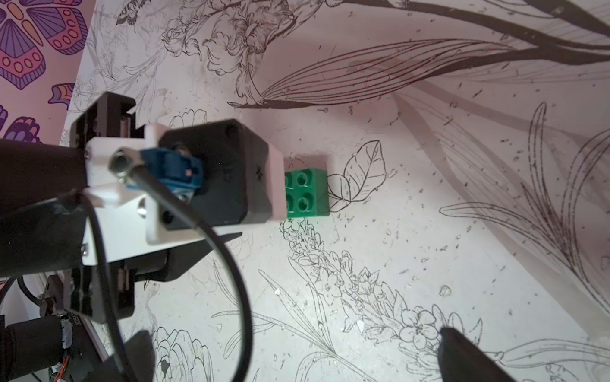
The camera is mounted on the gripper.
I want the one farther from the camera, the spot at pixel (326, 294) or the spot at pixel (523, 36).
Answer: the spot at pixel (326, 294)
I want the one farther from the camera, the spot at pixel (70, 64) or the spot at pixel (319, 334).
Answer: the spot at pixel (70, 64)
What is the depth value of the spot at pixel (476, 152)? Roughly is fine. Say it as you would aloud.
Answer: seventeen centimetres
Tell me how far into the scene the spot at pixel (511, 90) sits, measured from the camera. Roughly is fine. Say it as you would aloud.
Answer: sixteen centimetres
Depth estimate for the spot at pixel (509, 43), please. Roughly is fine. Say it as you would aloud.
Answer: sixteen centimetres
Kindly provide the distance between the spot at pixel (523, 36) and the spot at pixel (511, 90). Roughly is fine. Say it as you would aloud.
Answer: three centimetres
